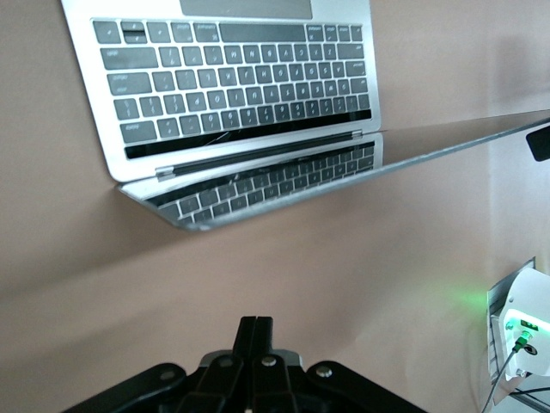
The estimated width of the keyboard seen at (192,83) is 10.1 cm.
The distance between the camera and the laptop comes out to 29.2 cm.
